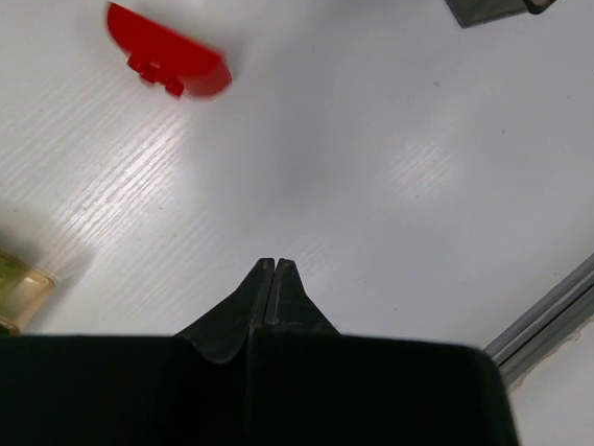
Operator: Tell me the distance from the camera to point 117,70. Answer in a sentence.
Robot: Along the camera's viewing axis, point 117,70 is 0.231 m out.
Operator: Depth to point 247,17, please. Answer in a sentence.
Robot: The distance between the camera and point 247,17 comes out to 0.238 m.
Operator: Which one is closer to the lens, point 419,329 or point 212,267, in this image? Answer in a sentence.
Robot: Of point 419,329 and point 212,267, the lower depth value goes to point 212,267.
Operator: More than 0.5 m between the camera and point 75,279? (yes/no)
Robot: No
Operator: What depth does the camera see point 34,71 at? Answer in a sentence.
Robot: Point 34,71 lies at roughly 0.222 m from the camera.
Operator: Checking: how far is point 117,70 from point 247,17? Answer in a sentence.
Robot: As the crow flies, point 117,70 to point 247,17 is 0.082 m.
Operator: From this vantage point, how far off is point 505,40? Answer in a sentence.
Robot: From the viewpoint of this photo, point 505,40 is 0.274 m away.
